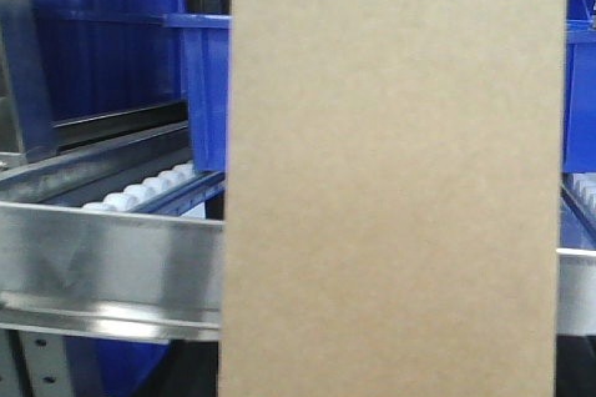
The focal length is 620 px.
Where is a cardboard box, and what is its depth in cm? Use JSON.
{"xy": [397, 181], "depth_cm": 8.5}
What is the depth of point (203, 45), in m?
0.687
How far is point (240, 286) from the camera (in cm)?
8.8
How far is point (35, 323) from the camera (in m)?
0.467
